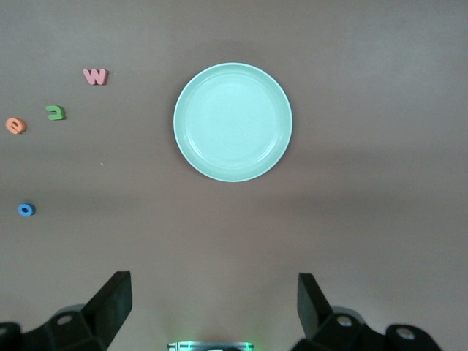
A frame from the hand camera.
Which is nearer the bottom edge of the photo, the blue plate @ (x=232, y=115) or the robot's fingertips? The robot's fingertips are nearer the bottom of the photo than the blue plate @ (x=232, y=115).
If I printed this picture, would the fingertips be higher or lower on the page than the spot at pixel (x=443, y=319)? In the picture, the fingertips appear higher than the spot at pixel (x=443, y=319).
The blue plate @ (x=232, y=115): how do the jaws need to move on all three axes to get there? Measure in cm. The blue plate is 0.9cm to the right, 12.7cm up and 33.9cm forward.
